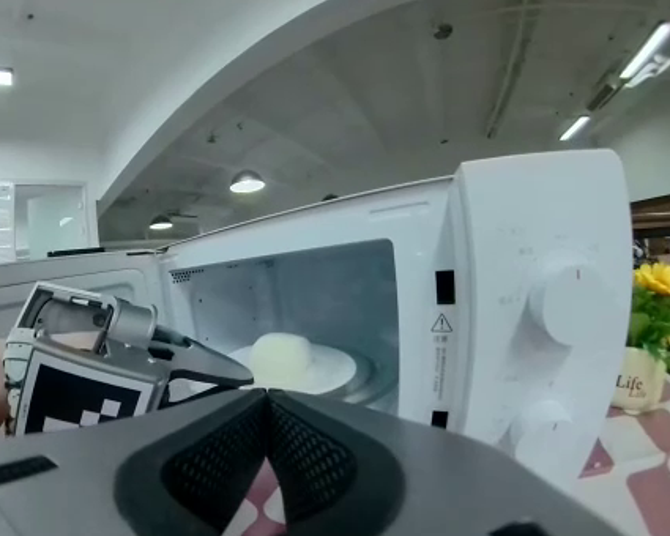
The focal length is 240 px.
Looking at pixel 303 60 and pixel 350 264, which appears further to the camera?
pixel 303 60

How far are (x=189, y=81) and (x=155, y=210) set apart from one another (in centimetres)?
452.1

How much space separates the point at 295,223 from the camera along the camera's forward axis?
192 millimetres

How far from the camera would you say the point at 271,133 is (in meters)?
3.56

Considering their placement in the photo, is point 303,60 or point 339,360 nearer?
point 339,360

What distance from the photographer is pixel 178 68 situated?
1.25 m

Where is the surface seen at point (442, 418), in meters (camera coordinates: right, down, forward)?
(0.087, 0.112, 0.165)

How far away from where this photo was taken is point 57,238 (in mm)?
1650

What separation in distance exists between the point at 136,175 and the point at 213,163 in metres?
2.21

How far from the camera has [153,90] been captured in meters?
1.41

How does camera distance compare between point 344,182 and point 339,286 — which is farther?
point 344,182

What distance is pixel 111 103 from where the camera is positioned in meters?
1.80

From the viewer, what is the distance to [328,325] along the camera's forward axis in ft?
1.58

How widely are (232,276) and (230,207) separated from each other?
6415 mm

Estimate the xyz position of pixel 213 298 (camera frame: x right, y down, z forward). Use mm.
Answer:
(-201, 52, 360)

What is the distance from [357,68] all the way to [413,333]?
3.71m

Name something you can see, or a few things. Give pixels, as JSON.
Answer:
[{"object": "flower pot", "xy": [637, 383]}]

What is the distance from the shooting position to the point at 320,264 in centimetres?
47.2
